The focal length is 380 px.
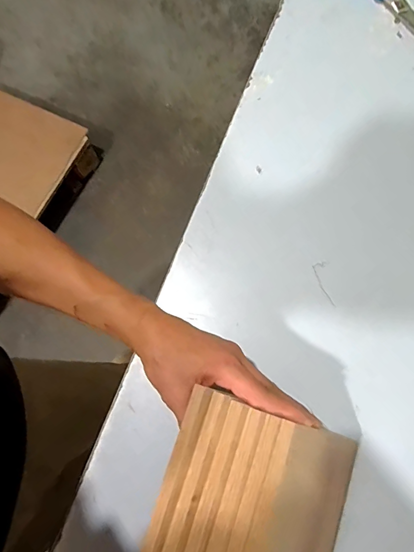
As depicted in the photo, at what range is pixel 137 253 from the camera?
1.311m

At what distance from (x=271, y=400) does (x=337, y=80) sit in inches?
16.50

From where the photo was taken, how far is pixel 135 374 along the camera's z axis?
421 millimetres

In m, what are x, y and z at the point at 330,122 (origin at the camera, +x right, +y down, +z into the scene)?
(0.157, -0.193, 0.489)

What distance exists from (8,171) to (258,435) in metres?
1.345

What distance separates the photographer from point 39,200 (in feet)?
4.322

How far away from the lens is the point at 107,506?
389 millimetres

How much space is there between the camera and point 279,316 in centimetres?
43.3

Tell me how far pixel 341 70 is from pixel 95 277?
1.358 ft

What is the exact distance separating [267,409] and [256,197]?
10.18 inches

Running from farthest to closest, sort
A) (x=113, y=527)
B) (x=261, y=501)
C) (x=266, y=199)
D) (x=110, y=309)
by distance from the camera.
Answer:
(x=266, y=199) → (x=113, y=527) → (x=110, y=309) → (x=261, y=501)

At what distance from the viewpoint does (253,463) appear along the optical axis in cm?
29.5

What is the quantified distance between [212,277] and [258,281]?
5.3cm

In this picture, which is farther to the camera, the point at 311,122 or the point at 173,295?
the point at 311,122

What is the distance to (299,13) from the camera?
0.530 m

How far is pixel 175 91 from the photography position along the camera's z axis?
1536 millimetres

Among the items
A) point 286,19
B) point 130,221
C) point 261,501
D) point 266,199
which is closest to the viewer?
point 261,501

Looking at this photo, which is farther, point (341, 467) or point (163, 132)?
point (163, 132)

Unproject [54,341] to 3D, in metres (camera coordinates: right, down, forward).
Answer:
(-0.509, 0.219, 1.292)

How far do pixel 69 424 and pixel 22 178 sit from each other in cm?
105.8

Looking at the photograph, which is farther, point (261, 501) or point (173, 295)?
point (173, 295)

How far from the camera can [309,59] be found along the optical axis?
511 millimetres

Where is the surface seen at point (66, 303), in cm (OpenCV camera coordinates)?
(-12.6, 2.5, 35.1)
